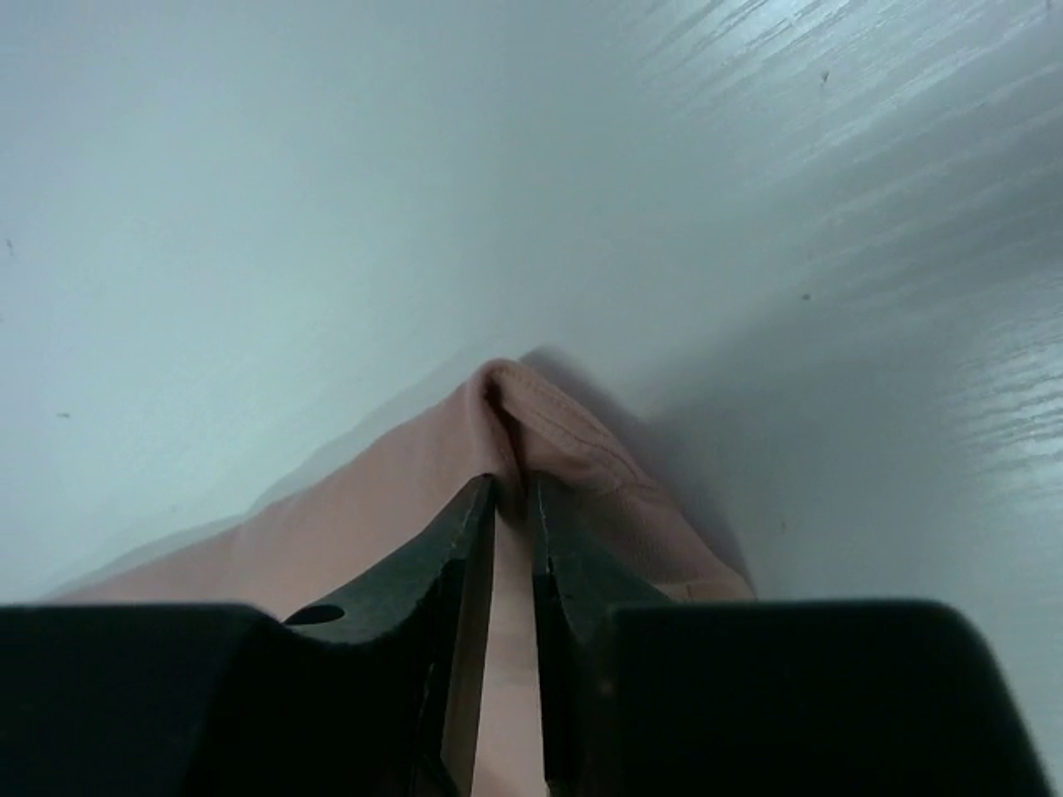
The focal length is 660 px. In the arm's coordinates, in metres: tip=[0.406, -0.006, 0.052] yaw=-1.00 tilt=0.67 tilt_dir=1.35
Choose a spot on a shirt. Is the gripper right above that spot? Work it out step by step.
Shirt: at (557, 435)
Going straight down, the gripper lands at: (537, 465)
Offset right in the image ≈ 0.005 m
Offset up in the image ≈ 0.009 m
Image right, in the arm's axes = (cos(yaw), sin(yaw)) = (cos(-1.00), sin(-1.00)) = (0.540, -0.841)
Image up, in the arm's axes = (-sin(yaw), cos(yaw)) = (0.841, 0.540)
Move = offset right * image right + offset up * image up = 0.005 * (0.540, -0.841) + 0.009 * (0.841, 0.540) = (0.010, 0.001) m
Goal = tip + move = (0.406, -0.006) + (0.010, 0.001) = (0.416, -0.005) m
Length of the move = sqrt(0.010^2 + 0.001^2) = 0.010 m
Lined up (within 0.02 m)? 0.010 < 0.02, so yes
